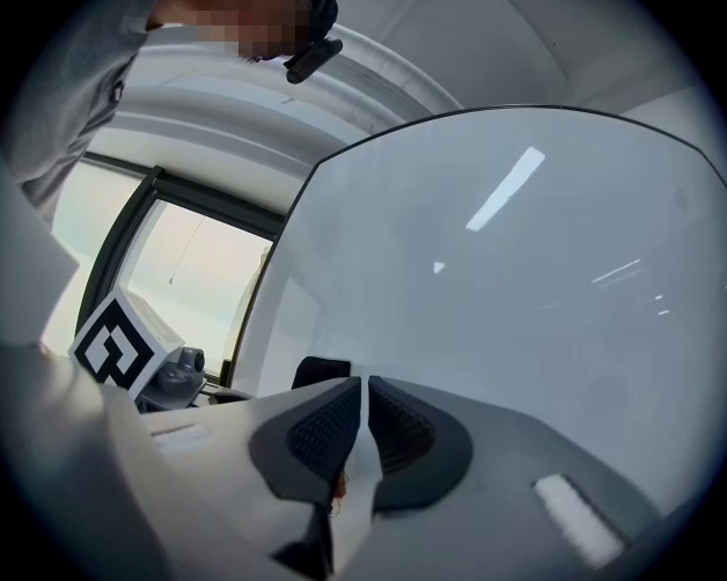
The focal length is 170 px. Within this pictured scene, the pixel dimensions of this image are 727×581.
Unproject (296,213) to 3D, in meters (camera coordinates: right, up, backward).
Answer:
(-0.154, 0.178, -0.371)

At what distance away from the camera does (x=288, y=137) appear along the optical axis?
60.5cm

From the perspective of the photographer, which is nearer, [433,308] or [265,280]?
[433,308]

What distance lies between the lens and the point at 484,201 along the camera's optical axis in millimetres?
161

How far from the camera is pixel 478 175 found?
0.18 meters

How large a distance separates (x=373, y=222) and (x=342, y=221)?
63 mm

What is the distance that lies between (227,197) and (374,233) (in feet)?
3.08

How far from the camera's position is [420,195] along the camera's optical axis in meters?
0.21

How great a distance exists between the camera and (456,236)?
16.5 centimetres

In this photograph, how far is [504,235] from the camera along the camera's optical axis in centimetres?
13.9

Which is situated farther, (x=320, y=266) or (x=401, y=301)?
(x=320, y=266)

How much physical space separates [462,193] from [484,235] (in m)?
0.07

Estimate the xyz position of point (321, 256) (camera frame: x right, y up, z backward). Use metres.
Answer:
(-0.064, 0.052, -0.259)

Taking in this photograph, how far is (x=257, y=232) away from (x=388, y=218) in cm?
82.7

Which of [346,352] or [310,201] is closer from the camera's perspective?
[346,352]

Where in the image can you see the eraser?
(321, 370)

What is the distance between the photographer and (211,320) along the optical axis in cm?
67.5

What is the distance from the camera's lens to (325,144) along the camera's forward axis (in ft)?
2.11
